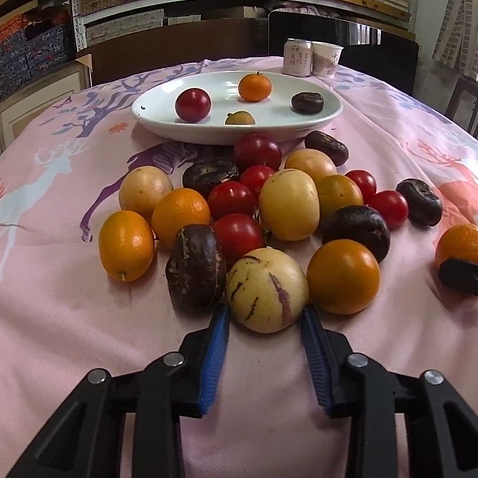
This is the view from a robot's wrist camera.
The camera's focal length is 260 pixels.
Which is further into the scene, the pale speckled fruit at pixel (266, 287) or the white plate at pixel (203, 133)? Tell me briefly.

The white plate, by depth.

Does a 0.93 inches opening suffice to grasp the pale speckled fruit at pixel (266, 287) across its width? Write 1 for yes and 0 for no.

0

